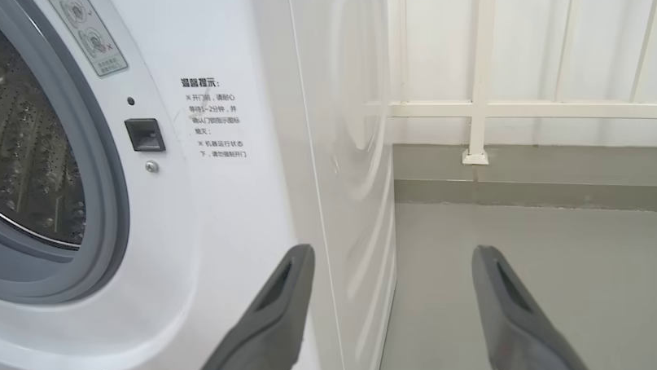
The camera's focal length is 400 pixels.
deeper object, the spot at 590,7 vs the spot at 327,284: spot at 590,7
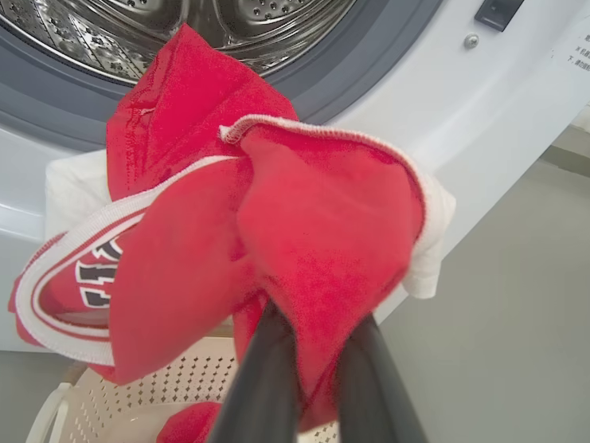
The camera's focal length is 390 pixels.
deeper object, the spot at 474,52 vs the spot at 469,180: spot at 469,180
